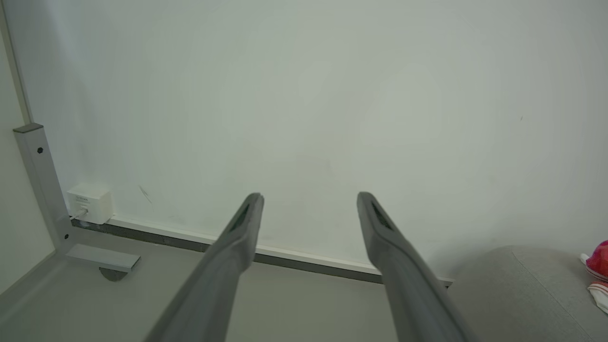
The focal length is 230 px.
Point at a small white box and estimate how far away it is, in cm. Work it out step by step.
Position in the image: (90, 204)
Opposite edges: (87, 221), (93, 184)
Apparent size = √((93 − 87)² + (221 − 184)²) = 37 px
Physical size ≈ 10.5 cm
Distance from the camera = focal length × physical size ÷ apparent size = 230 × 10.5 ÷ 37 = 65.3 cm
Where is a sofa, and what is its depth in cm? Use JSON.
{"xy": [512, 285], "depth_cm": 47.3}
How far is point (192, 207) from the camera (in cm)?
64.9
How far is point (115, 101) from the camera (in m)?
0.520
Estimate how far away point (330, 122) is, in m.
0.534
